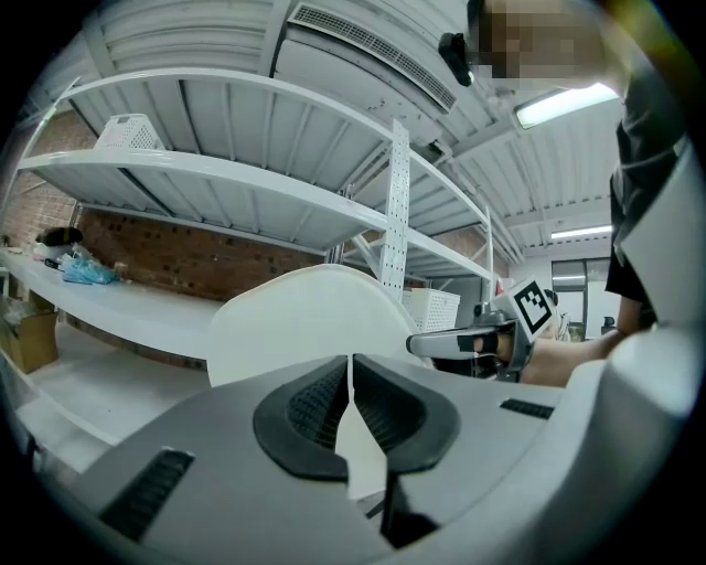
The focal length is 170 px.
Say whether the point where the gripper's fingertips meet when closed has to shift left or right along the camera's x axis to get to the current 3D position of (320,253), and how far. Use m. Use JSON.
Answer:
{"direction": "left", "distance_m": 0.201}

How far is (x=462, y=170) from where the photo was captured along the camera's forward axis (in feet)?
5.595

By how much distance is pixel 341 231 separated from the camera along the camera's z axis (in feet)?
2.170

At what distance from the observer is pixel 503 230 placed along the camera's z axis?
210.4cm

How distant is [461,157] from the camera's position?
4.315 feet

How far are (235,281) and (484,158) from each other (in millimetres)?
2723

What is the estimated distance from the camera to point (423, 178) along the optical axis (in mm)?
791

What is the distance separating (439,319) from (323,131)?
3.307 ft

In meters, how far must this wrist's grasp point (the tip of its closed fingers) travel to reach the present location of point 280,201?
0.541

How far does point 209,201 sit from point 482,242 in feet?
12.191

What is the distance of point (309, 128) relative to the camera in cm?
58.6

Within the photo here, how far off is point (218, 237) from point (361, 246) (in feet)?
2.745

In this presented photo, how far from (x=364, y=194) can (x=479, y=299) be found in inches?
46.88

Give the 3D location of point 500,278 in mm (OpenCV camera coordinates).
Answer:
(1390, 4, 1250)

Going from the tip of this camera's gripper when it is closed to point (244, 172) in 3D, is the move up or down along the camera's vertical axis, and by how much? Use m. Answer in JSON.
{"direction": "up", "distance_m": 0.311}

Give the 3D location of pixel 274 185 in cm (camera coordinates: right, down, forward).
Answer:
(-19.0, -22.9, 36.1)

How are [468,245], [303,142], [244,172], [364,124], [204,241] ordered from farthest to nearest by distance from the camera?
[468,245]
[204,241]
[303,142]
[364,124]
[244,172]

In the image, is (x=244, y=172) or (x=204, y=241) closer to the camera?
(x=244, y=172)

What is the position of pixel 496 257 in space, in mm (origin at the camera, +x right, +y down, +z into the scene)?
(3299, -466, 3053)

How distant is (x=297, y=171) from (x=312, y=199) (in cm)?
72.4

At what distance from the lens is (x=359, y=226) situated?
23.22 inches

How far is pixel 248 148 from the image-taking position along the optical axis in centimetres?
70.2

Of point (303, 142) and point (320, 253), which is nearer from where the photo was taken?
point (303, 142)

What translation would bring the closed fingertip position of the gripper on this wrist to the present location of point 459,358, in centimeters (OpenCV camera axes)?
(11.3, 3.6, 4.7)

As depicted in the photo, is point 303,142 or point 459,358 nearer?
point 459,358

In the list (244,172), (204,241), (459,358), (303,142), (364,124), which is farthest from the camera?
(204,241)

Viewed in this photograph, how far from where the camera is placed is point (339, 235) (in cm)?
72.0
